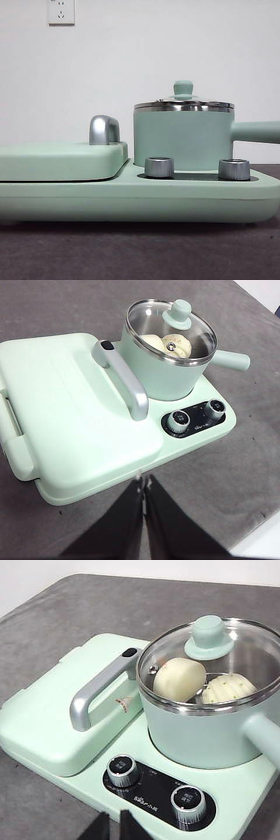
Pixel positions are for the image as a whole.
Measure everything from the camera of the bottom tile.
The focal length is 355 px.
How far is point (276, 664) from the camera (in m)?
0.37
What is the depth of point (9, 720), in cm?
48.0
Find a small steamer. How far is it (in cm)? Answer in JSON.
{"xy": [214, 719], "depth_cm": 33.8}
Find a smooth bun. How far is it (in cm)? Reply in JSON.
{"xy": [179, 678], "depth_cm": 41.3}
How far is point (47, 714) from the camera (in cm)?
46.7
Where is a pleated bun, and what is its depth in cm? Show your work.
Position in the image: (229, 689)
Edge pixels: (201, 695), (249, 682)
Span in pixels = sqrt((249 - 201)^2 + (695 - 682)^2) = 50 px
True span ≈ 5.2 cm
Distance from the camera = focal length * true span / span in pixels = 355 * 5.2 / 50 = 36.9 cm
